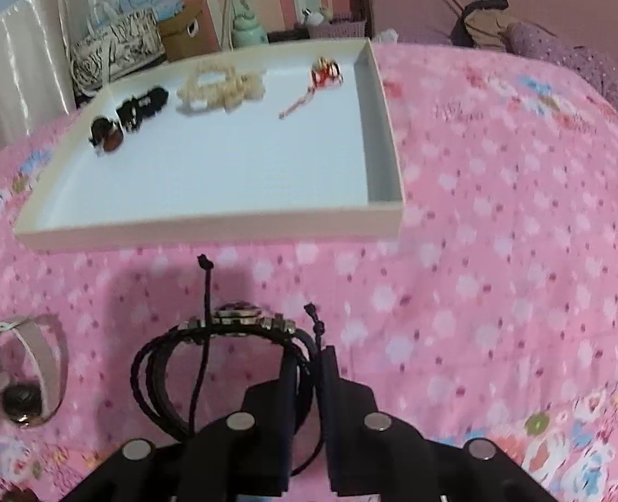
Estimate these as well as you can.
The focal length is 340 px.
From where this photo was taken, how far away is the point at (x=429, y=428)?
approximately 0.150 m

Could you check if the point at (x=248, y=115) is closer to the camera than 0.13 m?
no

Which one is closer up, the point at (x=481, y=93) or the shallow white rectangular tray near (x=383, y=126)?
the shallow white rectangular tray near (x=383, y=126)

What is the depth value of the point at (x=142, y=341)?
approximately 0.194 m

Which is at a greater distance from the camera, the pin near (x=325, y=74) or the point at (x=479, y=295)?
the pin near (x=325, y=74)

Find the depth of the point at (x=303, y=48).
approximately 0.322 m

